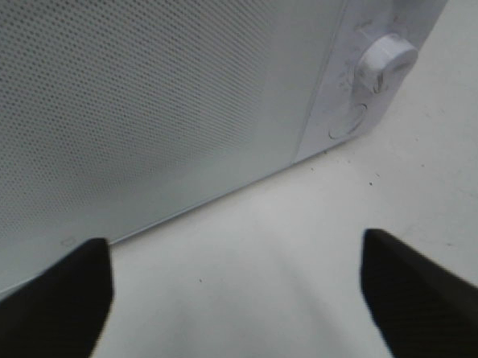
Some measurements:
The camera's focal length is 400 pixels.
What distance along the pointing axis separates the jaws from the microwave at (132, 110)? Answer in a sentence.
The along-axis distance from the fingertips to the microwave works out to 86 millimeters.
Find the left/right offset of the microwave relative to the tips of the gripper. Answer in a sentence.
The left-right offset of the microwave with respect to the end effector is 49 millimeters left.
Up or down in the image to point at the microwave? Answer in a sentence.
Judging by the wrist camera, the tool tip reaches alignment with the microwave by moving up.
